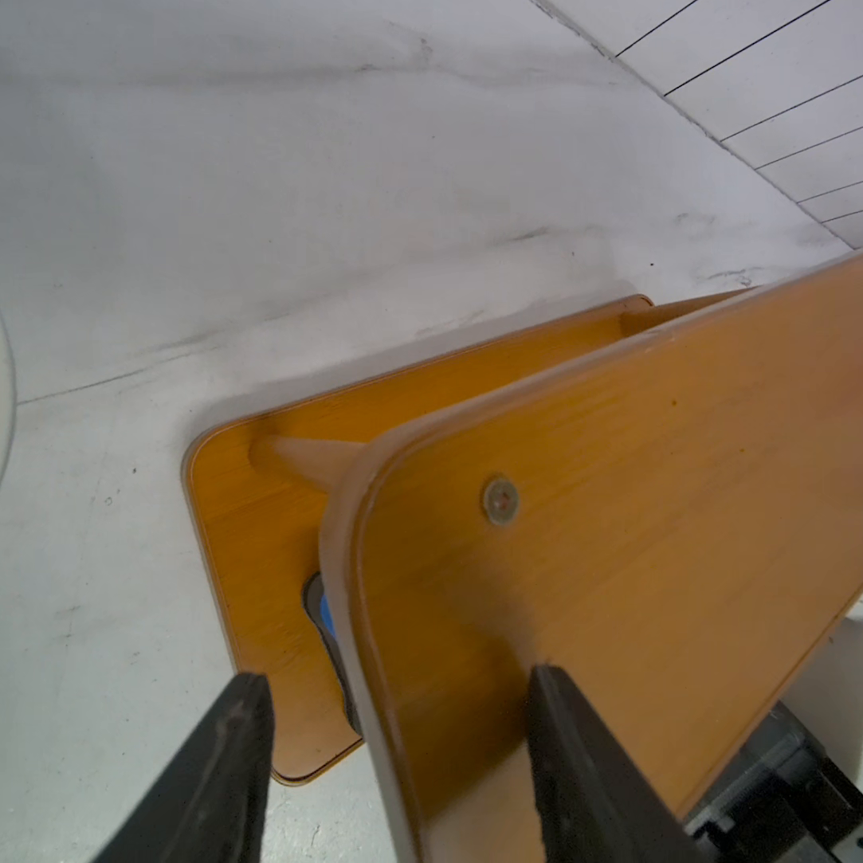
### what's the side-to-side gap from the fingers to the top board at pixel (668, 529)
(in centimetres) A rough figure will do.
6 centimetres to the right

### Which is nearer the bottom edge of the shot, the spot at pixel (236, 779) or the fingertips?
the spot at pixel (236, 779)

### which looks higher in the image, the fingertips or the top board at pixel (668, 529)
the top board at pixel (668, 529)

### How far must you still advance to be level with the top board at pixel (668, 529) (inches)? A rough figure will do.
1 inch

